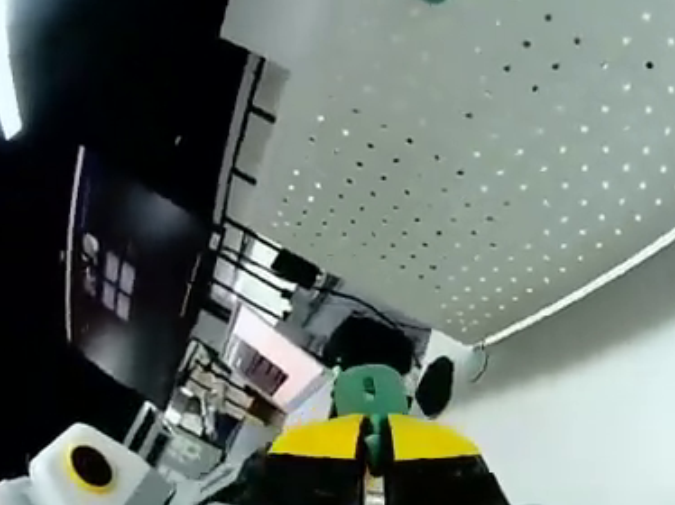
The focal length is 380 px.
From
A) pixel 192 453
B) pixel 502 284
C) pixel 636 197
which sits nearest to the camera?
pixel 636 197

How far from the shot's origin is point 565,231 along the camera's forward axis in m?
0.311

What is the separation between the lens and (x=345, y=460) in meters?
0.078

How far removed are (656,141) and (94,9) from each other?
249.9 centimetres

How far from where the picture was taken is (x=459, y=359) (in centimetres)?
55.7

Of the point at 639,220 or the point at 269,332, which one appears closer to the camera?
the point at 639,220

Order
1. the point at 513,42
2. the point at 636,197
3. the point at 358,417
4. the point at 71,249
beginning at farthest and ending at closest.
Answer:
the point at 71,249 → the point at 636,197 → the point at 513,42 → the point at 358,417

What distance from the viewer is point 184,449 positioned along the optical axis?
16.225ft

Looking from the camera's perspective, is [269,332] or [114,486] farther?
[269,332]

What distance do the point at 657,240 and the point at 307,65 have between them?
1.181 feet

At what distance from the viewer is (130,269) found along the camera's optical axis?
0.686 meters

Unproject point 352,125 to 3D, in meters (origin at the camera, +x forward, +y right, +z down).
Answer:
(0.319, 0.012, -0.110)

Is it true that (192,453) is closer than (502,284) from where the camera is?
No

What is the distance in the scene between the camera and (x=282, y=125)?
1.139ft

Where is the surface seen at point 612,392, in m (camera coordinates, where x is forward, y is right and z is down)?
(0.257, 0.239, 0.128)

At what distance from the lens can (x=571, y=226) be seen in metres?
0.305

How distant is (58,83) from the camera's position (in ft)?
5.478

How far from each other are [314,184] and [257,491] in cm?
34.8

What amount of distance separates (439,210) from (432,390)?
1.086 ft

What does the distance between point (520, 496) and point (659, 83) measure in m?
0.381

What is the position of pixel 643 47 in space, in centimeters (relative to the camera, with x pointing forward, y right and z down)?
(16.7, 20.3, -13.8)

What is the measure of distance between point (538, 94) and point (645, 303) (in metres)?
0.218

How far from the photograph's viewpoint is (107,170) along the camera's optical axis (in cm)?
60.1
